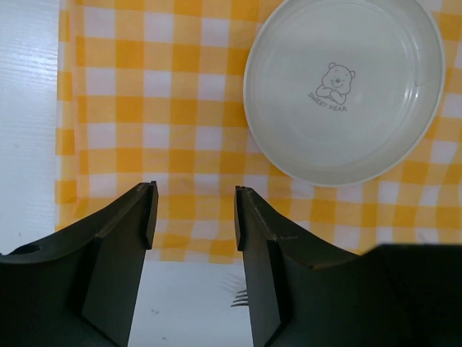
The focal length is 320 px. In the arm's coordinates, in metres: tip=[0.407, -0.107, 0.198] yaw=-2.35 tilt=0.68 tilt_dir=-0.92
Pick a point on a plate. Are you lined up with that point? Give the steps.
Plate: at (344, 79)
Spot straight below the gripper: (180, 135)
Gap right in the image ~ 0.164 m
Gap up in the image ~ 0.057 m
Image right, in the arm's axes = (cos(yaw), sin(yaw)) = (cos(-2.35), sin(-2.35)) = (-0.703, -0.711)
Image up, in the arm's axes = (-sin(yaw), cos(yaw)) = (0.711, -0.703)
Move = gap right * image right + gap up * image up = 0.164 * (-0.703, -0.711) + 0.057 * (0.711, -0.703) = (-0.075, -0.157) m
Target = tip + move = (0.407, -0.107) + (-0.075, -0.157) = (0.332, -0.264) m
Length of the move = sqrt((-0.075)**2 + (-0.157)**2) = 0.174 m
Lined up (within 0.02 m)? 0.174 >= 0.02, so no
